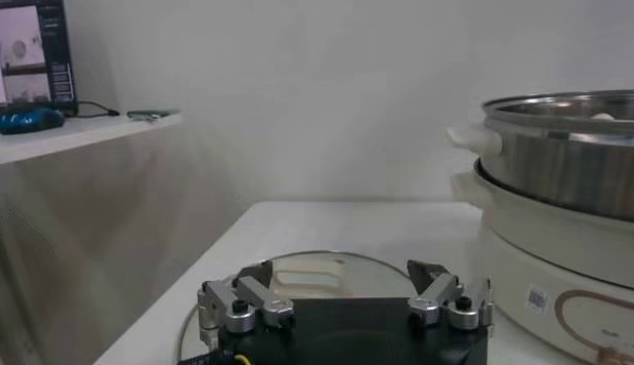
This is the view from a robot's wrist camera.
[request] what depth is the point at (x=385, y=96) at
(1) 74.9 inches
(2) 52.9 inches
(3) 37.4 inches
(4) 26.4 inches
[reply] (4) 26.4 inches
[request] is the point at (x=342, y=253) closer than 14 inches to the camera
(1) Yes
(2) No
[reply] (2) No
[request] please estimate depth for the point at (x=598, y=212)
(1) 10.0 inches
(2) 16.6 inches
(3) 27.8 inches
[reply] (1) 10.0 inches
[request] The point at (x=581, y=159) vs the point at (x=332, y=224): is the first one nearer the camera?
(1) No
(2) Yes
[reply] (2) Yes
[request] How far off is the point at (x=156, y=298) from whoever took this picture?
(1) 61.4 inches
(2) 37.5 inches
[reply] (2) 37.5 inches
